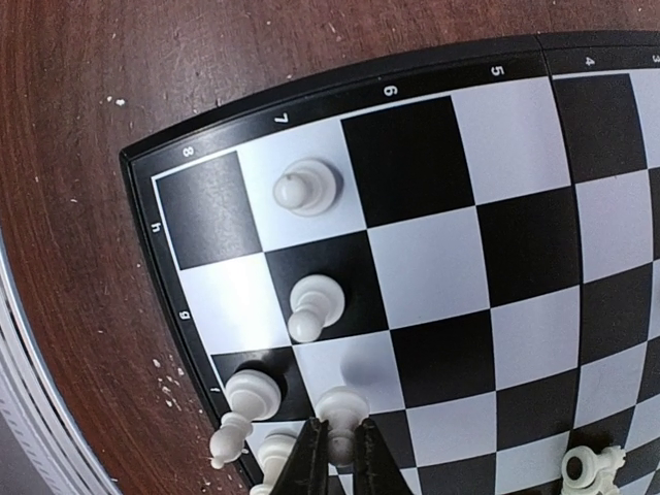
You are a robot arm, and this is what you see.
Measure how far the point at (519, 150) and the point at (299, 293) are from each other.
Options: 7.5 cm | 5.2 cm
7.5 cm
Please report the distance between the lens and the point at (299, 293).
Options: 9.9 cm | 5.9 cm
9.9 cm
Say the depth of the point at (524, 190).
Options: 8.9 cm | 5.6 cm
8.9 cm
